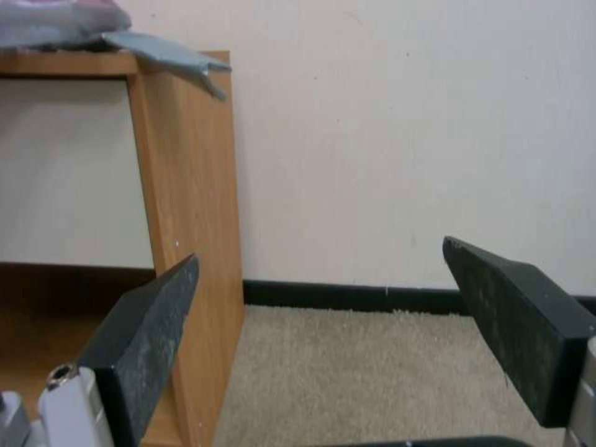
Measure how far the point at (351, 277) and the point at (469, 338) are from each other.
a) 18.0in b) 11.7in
b

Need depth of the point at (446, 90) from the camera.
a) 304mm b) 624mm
b

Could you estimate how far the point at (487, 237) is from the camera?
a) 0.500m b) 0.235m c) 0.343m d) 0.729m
d

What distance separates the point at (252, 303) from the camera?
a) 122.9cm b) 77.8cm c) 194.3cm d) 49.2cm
b

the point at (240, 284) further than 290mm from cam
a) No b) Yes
b

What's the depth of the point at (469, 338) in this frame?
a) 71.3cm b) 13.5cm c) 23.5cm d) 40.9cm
a

